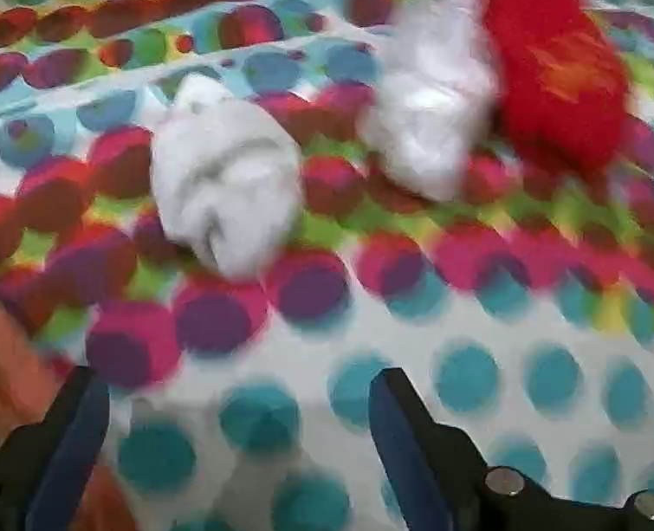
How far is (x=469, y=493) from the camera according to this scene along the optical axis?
0.254 feet

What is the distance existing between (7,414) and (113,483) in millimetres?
62

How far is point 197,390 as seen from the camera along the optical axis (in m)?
0.160

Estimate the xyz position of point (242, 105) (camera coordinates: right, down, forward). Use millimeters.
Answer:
(-27, -52, 166)

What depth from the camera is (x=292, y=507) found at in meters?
0.150

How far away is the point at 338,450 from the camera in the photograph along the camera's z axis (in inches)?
6.24

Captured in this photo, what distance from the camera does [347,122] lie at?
0.206 m

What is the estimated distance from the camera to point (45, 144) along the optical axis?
0.179 meters

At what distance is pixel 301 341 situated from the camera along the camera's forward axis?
170 mm

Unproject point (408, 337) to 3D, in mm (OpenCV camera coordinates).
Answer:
(27, 24, 175)

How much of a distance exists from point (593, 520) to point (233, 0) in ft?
0.770

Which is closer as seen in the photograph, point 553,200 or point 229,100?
point 229,100

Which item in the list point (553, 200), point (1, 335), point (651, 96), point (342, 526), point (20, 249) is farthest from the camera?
point (651, 96)

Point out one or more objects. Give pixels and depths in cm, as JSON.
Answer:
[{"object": "red sock", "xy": [548, 49], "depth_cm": 17.9}, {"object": "white sock", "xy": [223, 180], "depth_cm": 15.3}, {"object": "bag", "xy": [432, 102], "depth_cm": 17.2}]

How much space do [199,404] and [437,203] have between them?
0.364 feet

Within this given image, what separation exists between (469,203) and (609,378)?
86 millimetres

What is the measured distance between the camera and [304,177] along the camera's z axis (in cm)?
19.4

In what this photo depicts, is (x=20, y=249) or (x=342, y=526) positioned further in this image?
(x=20, y=249)
